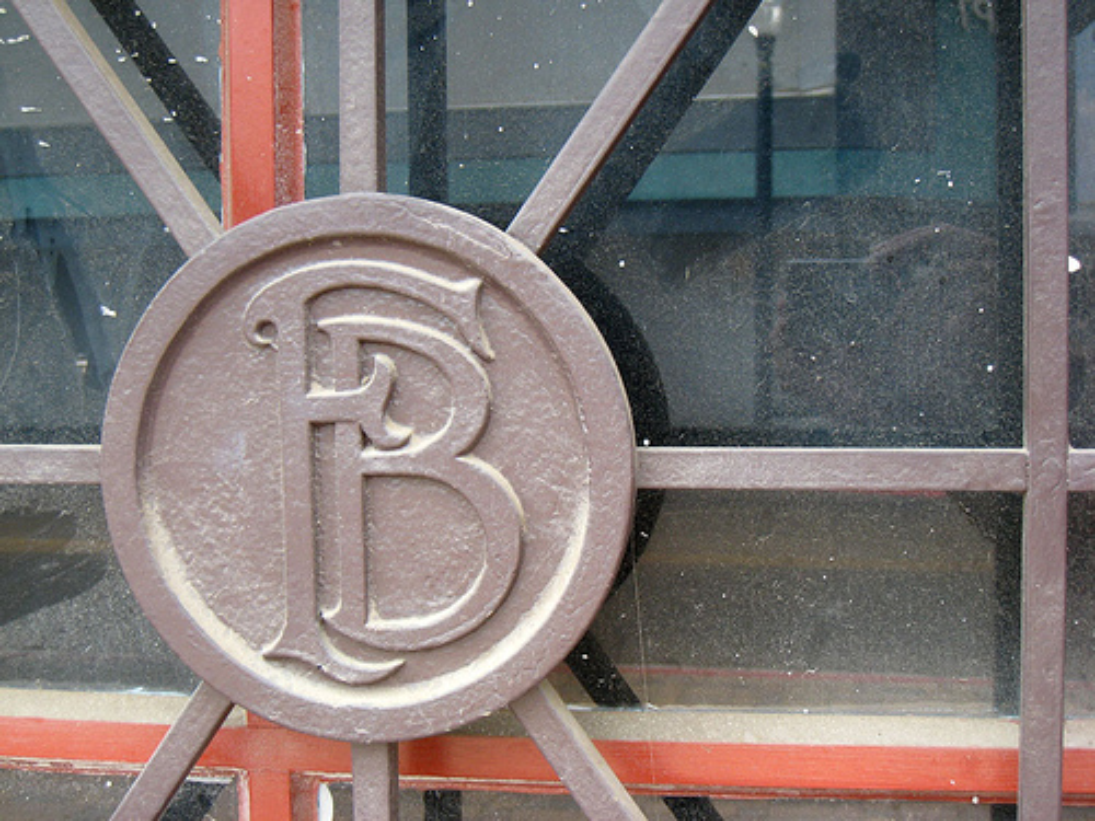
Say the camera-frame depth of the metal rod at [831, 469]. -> around 39.5 cm
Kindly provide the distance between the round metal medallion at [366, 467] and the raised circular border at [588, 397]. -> around 8.5 cm
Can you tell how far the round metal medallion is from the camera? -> around 39.0 cm
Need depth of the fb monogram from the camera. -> around 39.1 cm
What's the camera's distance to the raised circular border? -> around 38.6 cm
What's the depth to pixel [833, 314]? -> around 44.5 cm
